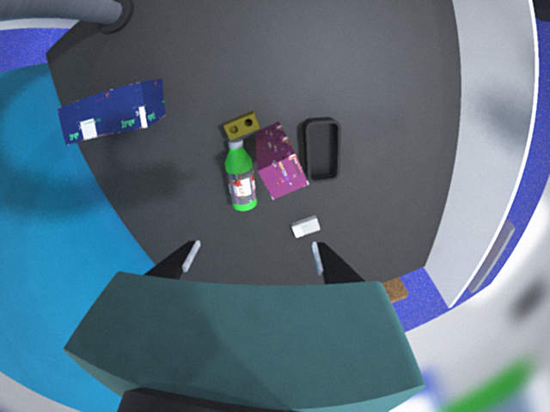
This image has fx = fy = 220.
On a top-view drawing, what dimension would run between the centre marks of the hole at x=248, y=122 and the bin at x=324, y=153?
roughly 17.2 centimetres
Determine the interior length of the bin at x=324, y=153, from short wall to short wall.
roughly 13.1 centimetres
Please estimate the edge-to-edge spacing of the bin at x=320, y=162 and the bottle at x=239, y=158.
roughly 11.8 centimetres
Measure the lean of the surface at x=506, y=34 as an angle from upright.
roughly 0 deg
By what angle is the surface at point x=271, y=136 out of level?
roughly 90 deg
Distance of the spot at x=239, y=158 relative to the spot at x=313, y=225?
roughly 28.2 centimetres
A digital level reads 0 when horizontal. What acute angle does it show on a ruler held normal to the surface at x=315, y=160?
roughly 90 deg
